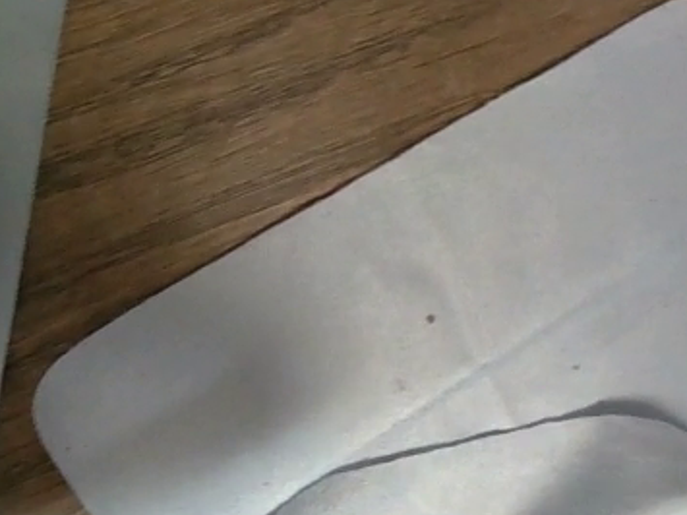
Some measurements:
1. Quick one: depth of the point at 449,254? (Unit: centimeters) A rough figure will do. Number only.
13
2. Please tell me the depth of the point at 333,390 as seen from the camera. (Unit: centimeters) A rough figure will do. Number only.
12
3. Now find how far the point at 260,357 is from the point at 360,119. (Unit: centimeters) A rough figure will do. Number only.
4
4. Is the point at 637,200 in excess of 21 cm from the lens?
No.
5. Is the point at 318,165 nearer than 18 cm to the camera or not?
Yes.
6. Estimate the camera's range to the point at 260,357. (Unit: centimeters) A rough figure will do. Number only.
12
